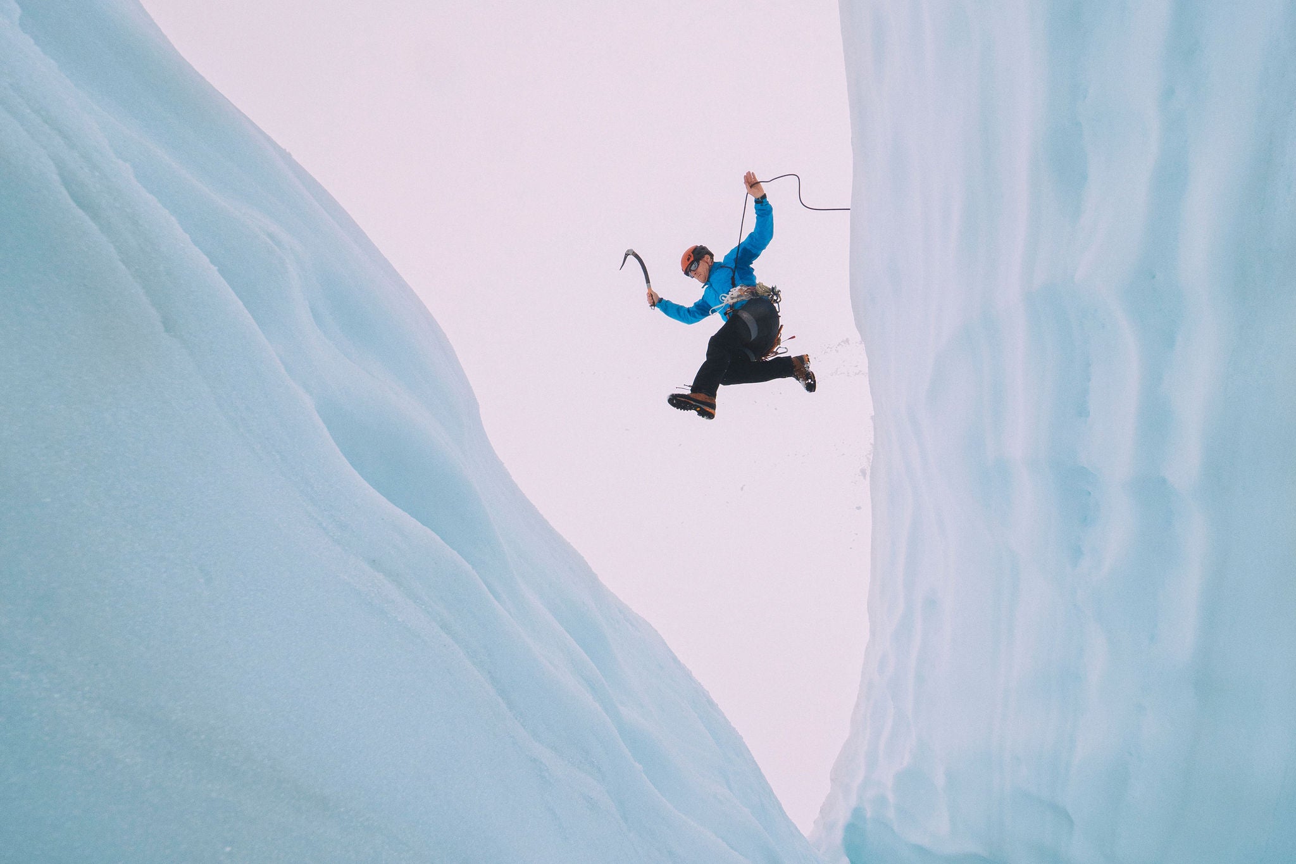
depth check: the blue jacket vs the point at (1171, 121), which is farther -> The blue jacket
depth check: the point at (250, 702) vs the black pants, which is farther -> The black pants
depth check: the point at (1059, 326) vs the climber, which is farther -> The climber
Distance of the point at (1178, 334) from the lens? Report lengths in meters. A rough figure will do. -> 2.5 m
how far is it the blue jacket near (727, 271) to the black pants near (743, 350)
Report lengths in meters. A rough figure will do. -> 0.6 m
